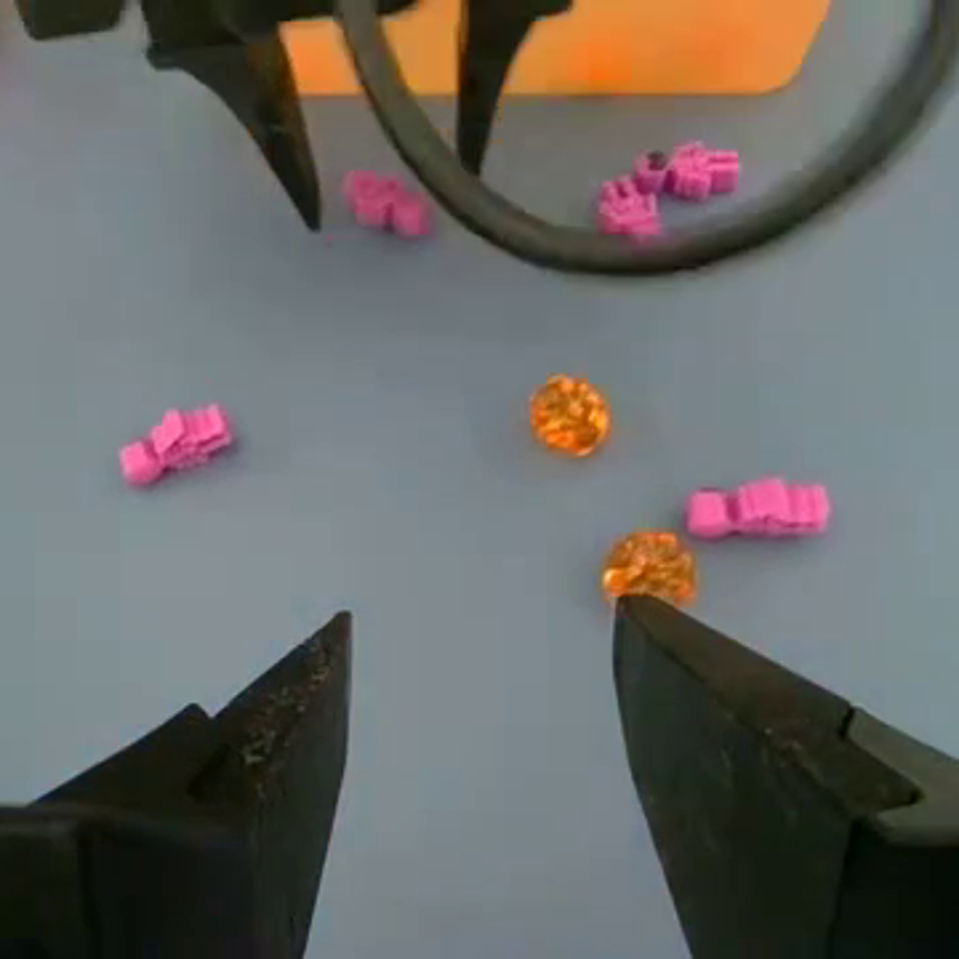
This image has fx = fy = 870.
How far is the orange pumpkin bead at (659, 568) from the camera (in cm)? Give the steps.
Real size: about 2.3 cm
Edge pixels: (603, 568), (696, 568)
Size in the image = 696 - 603 = 93 px
Distance from the camera = focal length * real size / size in the image = 870 * 2.3 / 93 = 21.5 cm
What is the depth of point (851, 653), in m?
0.214
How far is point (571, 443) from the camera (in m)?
0.246
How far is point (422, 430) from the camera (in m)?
0.262
